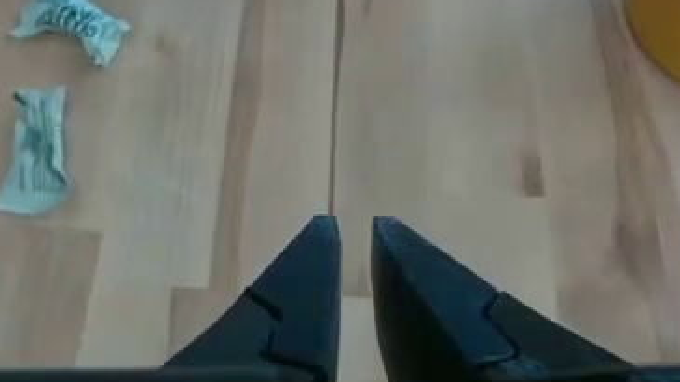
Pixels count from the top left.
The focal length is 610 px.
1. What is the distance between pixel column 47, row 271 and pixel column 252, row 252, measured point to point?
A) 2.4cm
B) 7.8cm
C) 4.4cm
B
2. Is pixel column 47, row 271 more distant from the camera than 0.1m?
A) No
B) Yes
B
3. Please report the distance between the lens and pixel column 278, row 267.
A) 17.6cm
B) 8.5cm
B
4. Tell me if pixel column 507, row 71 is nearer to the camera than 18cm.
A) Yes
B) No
B
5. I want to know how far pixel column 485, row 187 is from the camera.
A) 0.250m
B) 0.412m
A
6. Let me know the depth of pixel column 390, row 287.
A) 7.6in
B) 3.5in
B
